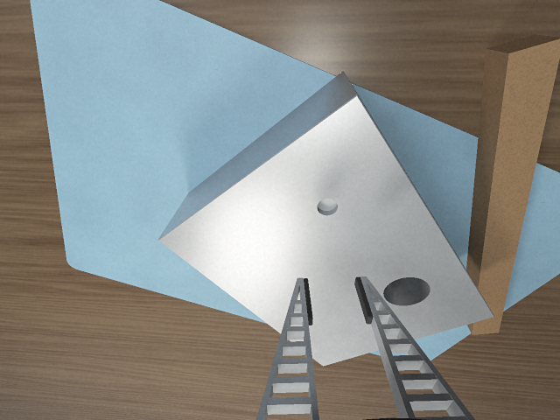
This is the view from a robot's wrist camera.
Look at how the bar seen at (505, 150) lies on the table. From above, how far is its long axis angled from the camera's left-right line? 73 degrees.
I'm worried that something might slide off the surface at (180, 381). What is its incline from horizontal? 0 degrees.
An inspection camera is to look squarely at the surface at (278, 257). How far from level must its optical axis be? 90 degrees.
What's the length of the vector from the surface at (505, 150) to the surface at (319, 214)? 5 inches.
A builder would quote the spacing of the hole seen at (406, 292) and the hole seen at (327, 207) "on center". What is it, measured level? 3 inches.
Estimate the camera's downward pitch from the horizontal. 54 degrees.
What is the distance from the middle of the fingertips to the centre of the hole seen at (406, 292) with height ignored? 3 inches.
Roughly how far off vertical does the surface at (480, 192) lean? 0 degrees.
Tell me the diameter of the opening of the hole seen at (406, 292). 1 inch.
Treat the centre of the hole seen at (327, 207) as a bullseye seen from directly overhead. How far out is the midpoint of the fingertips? 1 inch.
